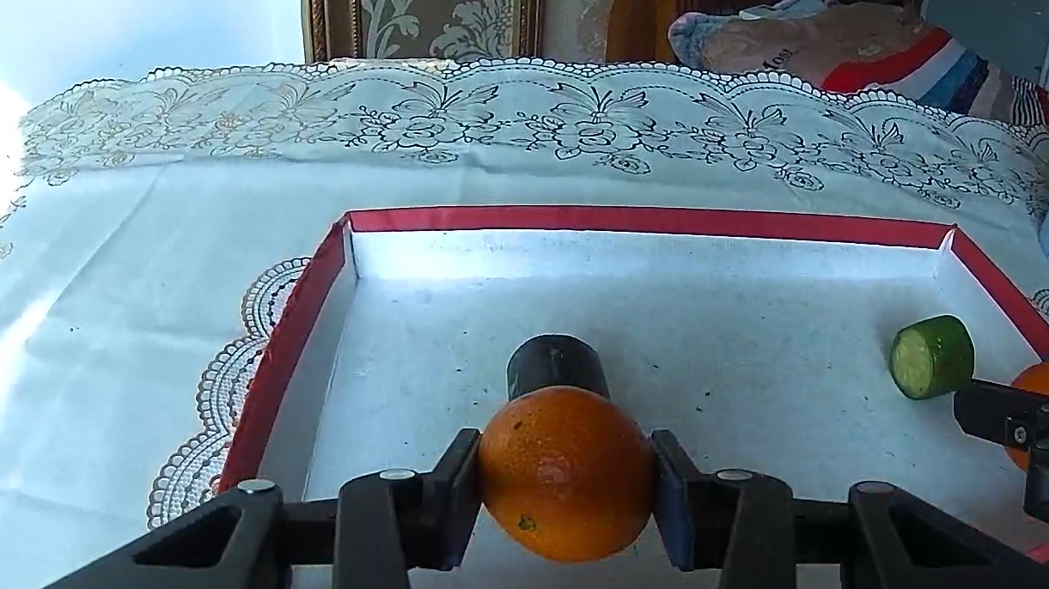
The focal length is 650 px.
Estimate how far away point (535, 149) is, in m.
0.411
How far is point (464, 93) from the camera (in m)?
0.494
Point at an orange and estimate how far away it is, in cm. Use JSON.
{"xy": [564, 468], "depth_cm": 12.4}
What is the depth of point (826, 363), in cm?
25.8
